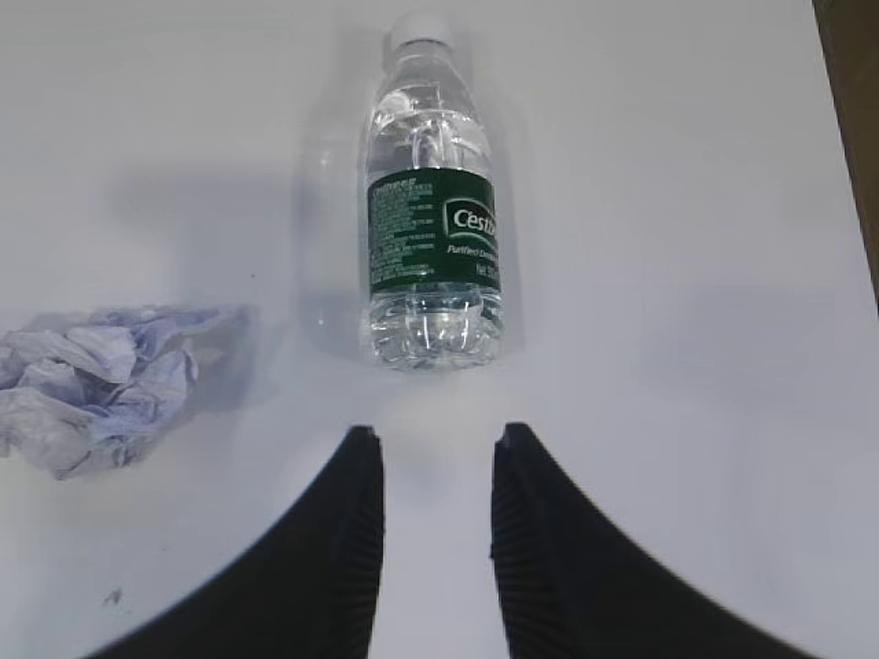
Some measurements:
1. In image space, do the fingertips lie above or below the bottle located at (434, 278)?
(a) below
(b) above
a
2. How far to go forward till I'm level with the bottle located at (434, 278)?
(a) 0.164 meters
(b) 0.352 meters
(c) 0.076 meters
a
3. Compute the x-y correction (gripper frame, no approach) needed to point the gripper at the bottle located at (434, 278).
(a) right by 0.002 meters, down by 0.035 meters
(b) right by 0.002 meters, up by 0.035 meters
a
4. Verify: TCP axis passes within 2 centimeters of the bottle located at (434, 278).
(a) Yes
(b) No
b
